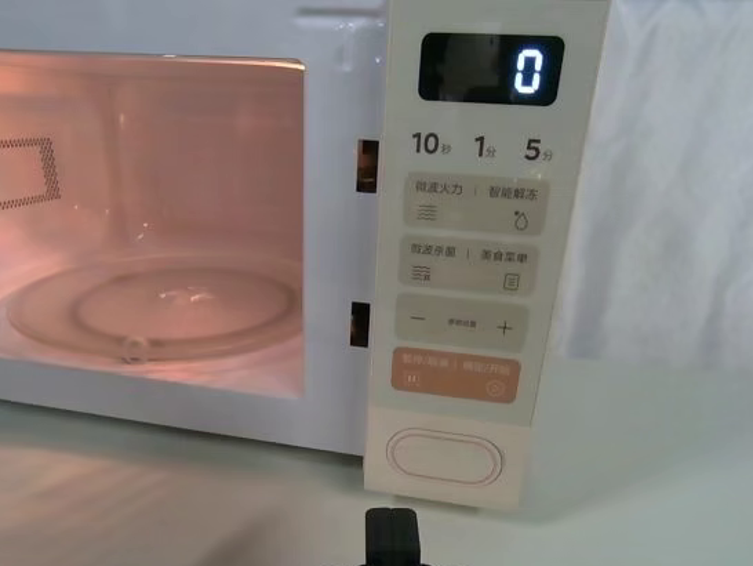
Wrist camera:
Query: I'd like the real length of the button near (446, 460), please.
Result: Approx. 5.7 cm.
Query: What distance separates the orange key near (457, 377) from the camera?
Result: Approx. 25.2 cm.
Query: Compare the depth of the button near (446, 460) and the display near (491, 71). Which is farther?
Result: The button.
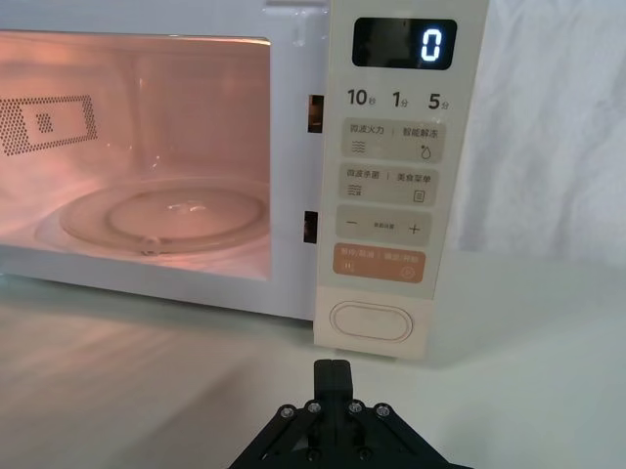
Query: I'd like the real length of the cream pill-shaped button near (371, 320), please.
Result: Approx. 5.8 cm.
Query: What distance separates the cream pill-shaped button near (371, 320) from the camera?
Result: Approx. 26.8 cm.
